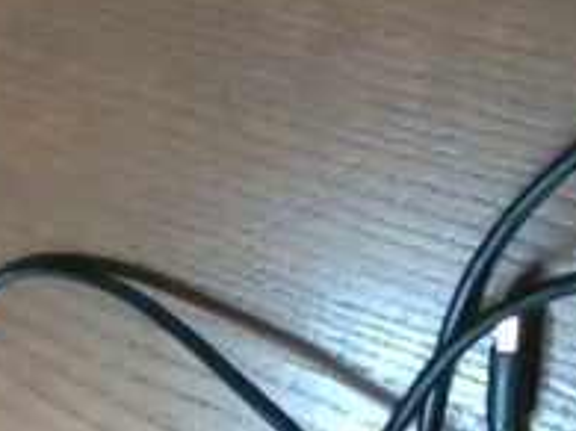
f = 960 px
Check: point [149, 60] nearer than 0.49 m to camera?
Yes.
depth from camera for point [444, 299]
Roughly 0.221 m.
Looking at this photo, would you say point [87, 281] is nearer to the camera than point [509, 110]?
No.
